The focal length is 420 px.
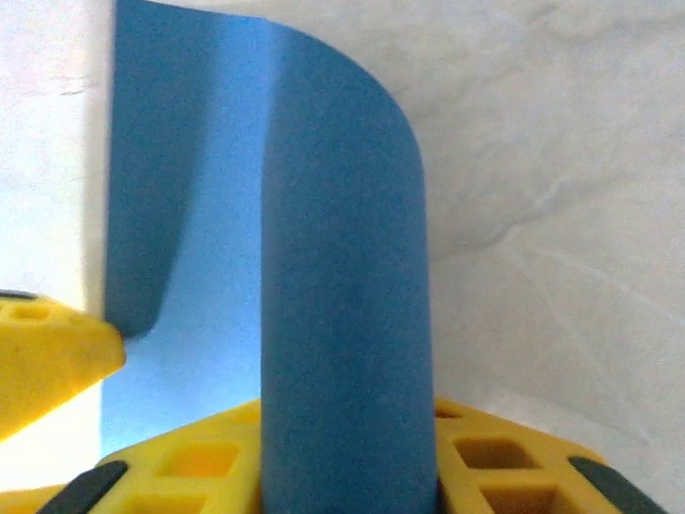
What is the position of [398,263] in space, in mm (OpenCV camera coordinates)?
(9, 1, 62)

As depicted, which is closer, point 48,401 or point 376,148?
point 376,148

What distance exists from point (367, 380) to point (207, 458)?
1.45 inches

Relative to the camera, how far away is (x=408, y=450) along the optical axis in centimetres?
5.6

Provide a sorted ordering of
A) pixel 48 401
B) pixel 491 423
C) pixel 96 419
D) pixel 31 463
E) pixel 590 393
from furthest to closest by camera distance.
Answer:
pixel 31 463
pixel 96 419
pixel 48 401
pixel 590 393
pixel 491 423

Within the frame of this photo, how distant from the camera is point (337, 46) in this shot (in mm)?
97

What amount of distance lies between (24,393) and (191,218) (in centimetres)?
7.4

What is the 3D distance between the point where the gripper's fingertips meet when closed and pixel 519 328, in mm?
45

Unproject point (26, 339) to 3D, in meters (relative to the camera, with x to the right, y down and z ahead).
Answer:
(-0.095, 0.025, 0.126)

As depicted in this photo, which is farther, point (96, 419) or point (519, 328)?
point (96, 419)

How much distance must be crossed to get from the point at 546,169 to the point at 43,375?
0.503ft

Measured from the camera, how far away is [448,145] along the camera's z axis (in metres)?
0.094

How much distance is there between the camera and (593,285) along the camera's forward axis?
0.293 feet

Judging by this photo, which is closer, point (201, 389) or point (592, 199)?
point (592, 199)

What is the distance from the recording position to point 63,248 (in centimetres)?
15.4

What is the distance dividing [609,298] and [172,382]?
0.134 metres

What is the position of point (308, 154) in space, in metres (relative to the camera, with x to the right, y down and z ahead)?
(-0.004, -0.016, 0.064)

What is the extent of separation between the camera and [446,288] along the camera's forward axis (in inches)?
4.01

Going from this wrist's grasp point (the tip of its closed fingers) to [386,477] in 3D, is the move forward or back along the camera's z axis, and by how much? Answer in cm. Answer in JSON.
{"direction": "back", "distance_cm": 3.9}

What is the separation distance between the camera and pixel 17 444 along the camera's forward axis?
20.4 cm

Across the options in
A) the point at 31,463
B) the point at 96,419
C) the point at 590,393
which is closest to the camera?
the point at 590,393

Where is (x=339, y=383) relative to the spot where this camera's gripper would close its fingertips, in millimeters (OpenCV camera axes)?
(-1, -19, -37)

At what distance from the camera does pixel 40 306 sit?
5.58 inches

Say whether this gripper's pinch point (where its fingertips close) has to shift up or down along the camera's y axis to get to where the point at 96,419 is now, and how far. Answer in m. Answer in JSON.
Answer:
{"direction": "down", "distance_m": 0.031}

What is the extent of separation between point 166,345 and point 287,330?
0.327 ft

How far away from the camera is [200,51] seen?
0.111 meters

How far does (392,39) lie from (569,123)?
4.2cm
